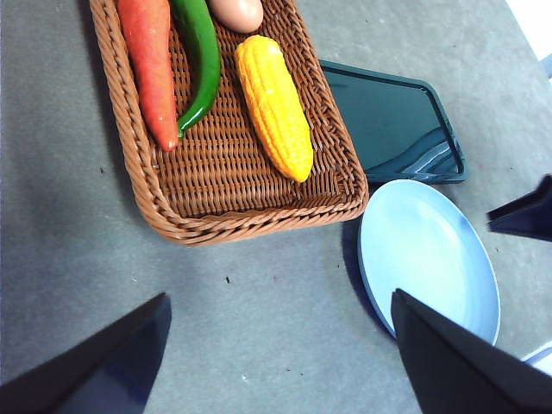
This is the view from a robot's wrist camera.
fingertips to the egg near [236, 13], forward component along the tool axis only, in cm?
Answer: 32.0 cm
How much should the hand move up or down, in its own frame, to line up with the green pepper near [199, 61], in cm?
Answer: 7.0 cm up
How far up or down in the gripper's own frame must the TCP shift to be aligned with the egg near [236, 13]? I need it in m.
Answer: 0.114 m up
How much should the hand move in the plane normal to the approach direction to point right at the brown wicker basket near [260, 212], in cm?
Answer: 1.8 cm to the left and 3.6 cm down
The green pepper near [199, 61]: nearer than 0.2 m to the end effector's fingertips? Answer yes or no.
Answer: no
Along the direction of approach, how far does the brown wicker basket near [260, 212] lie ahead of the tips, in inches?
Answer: 6.7 in
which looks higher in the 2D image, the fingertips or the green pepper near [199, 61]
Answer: the green pepper near [199, 61]
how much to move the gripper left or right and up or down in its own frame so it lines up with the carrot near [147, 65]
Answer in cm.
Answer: 10.4 cm to the left and 6.8 cm up
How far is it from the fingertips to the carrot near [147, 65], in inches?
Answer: 9.8 in
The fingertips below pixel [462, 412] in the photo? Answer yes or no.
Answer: no
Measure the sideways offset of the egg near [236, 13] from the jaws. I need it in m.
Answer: 0.046 m to the left
